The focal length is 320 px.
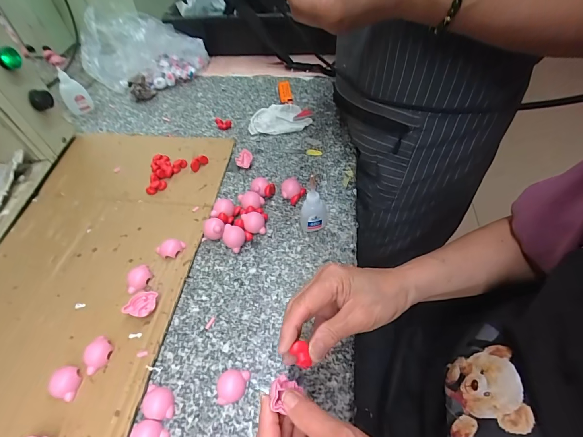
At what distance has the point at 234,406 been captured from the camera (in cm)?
31.2

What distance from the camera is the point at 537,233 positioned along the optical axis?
0.999 feet

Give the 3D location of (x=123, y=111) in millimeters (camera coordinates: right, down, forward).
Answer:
(-354, -226, 671)

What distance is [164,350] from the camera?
35.0 centimetres

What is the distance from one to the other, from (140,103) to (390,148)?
53.3 cm

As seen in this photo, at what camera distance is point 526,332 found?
255 millimetres

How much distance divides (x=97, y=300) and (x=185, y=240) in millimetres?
123

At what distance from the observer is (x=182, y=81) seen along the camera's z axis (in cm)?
72.2

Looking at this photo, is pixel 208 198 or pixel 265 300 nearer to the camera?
pixel 265 300

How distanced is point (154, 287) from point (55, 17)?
0.873 m

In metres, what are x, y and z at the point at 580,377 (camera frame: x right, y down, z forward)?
(0.181, 0.100, 0.200)

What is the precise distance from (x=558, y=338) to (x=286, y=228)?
0.989 feet

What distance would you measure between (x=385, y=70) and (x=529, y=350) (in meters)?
0.326

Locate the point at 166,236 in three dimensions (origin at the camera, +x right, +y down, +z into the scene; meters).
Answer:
(-0.172, 0.025, 0.437)

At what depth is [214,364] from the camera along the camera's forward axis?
0.337 m

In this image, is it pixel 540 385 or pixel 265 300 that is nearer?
pixel 540 385

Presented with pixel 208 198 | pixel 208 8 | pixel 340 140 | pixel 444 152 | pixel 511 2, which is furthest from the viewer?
pixel 208 8

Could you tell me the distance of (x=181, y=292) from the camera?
38.5 cm

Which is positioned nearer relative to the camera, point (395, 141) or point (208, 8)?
point (395, 141)

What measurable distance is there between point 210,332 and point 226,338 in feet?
0.066

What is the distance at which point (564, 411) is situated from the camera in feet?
0.678

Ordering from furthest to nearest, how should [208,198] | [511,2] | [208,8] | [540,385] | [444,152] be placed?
[208,8], [208,198], [444,152], [511,2], [540,385]

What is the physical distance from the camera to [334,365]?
33.0cm
